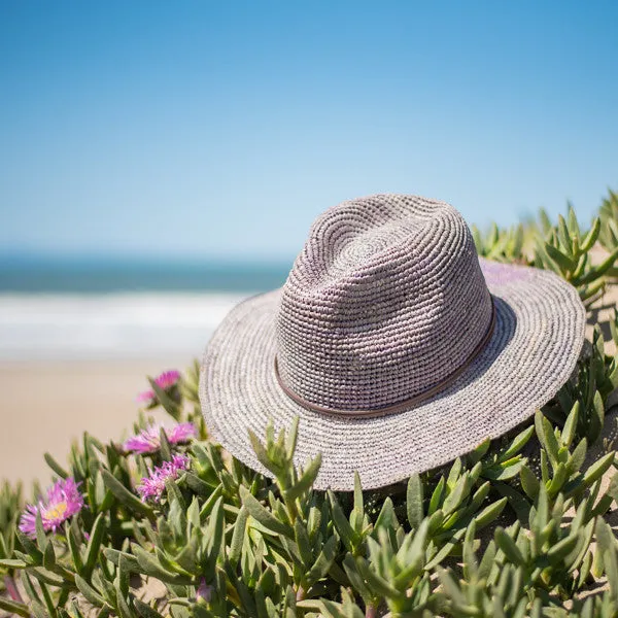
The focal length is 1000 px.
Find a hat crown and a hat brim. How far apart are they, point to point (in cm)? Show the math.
Hat crown: pixel (381, 304), depth ~ 84.1 cm
Hat brim: pixel (410, 432), depth ~ 83.4 cm
Offset in the image plane ~ 10.9 cm
Depth offset = 84.1 - 83.4 = 0.7 cm
Straight-line distance = sqrt(offset in the image plane**2 + depth offset**2) = sqrt(10.9**2 + 0.7**2) = 10.9 cm
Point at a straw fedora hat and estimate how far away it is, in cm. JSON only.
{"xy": [388, 346], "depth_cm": 83.9}
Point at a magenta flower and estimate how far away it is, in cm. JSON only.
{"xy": [155, 438], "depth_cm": 96.6}
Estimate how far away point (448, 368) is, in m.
0.853
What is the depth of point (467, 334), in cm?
86.0
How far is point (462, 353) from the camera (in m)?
0.860
